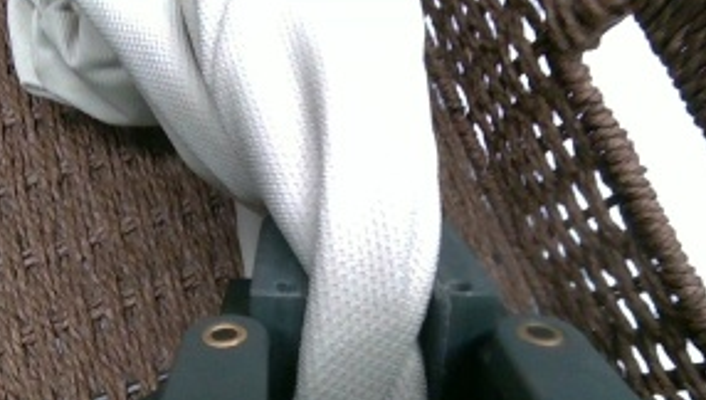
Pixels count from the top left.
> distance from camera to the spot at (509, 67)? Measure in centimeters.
Looking through the camera, the spot at (509, 67) is about 18.0 centimeters away.
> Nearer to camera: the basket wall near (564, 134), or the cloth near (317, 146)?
Between the basket wall near (564, 134) and the cloth near (317, 146), the lens is nearest to the cloth.
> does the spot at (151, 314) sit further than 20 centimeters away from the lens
no
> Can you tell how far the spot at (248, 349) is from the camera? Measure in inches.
The spot at (248, 349) has a depth from the camera of 2.7 inches.
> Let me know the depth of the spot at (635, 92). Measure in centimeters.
The spot at (635, 92) lies at roughly 24.9 centimeters from the camera.
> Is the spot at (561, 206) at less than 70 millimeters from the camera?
no
